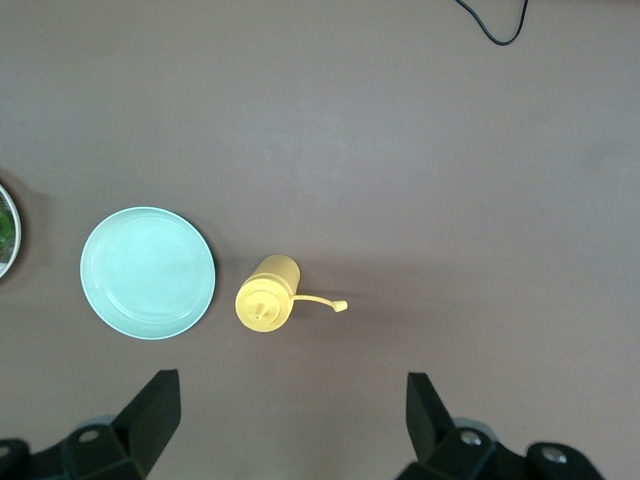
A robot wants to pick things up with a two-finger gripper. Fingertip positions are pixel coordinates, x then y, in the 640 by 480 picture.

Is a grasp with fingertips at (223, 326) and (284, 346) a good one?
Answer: No

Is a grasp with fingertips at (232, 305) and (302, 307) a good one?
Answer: Yes

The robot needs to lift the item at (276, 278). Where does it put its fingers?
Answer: [[235, 275], [296, 322]]

